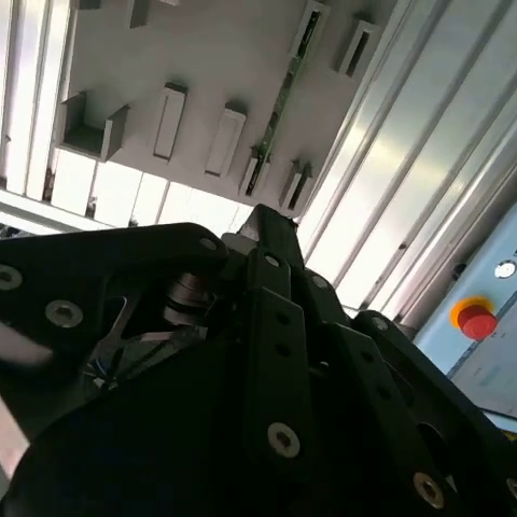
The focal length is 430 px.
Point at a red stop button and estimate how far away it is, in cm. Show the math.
Location: (475, 320)
Endpoints: (464, 309), (490, 335)
Apparent span = √((490 - 464)² + (335 - 309)²) = 37 px
Actual span ≈ 3.0 cm
Distance from the camera = focal length × actual span / apparent span = 430 × 3.0 / 37 = 34.9 cm
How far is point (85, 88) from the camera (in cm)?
32.4
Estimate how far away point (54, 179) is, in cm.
37.6
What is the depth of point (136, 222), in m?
0.391
